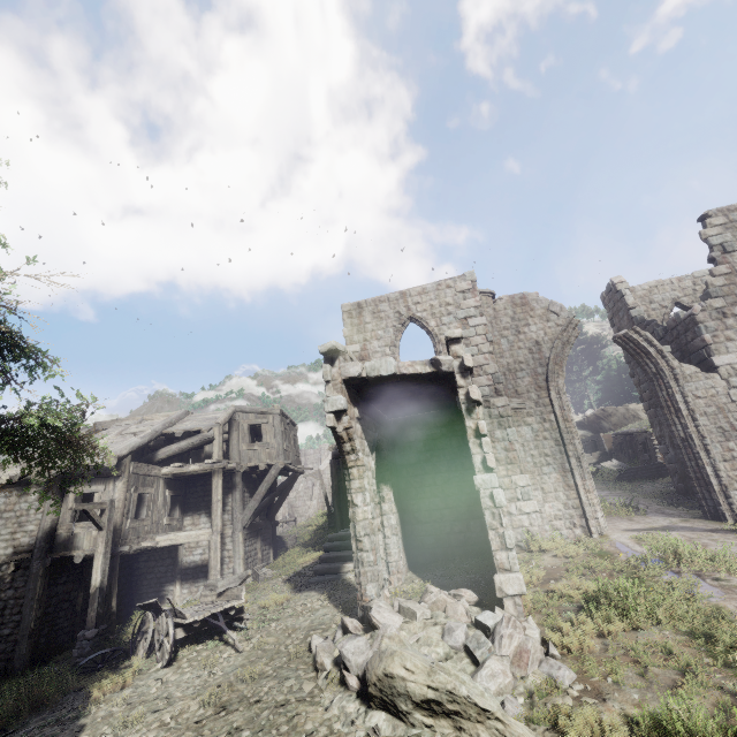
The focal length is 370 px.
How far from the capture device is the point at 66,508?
13062 millimetres

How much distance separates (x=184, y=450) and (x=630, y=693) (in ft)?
52.8

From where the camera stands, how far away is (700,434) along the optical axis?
39.8 ft

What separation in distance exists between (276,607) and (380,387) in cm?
784

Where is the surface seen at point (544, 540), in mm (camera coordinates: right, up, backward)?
(5842, -5727, -12258)

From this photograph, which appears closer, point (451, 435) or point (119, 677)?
point (119, 677)

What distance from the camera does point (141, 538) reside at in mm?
13984

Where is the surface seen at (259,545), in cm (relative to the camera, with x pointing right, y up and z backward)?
(-565, -917, -1912)

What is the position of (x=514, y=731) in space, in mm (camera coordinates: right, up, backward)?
(1763, -4398, -4461)

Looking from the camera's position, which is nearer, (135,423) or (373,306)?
(373,306)

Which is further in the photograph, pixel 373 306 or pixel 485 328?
pixel 373 306

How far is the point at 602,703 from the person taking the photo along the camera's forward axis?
489cm

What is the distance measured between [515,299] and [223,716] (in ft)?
49.9

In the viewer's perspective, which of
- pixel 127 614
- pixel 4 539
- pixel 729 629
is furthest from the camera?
pixel 127 614

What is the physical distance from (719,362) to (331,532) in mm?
24505

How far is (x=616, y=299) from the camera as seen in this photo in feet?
61.4

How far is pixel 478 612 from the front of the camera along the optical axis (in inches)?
313

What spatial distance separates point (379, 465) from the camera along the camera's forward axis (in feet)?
39.5

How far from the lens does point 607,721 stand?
4.31 metres

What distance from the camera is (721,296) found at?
43.9 ft

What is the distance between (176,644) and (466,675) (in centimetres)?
908

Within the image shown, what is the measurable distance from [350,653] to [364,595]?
2.31 meters

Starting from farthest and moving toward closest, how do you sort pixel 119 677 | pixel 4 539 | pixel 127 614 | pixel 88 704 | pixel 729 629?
pixel 127 614 > pixel 4 539 > pixel 119 677 > pixel 88 704 > pixel 729 629
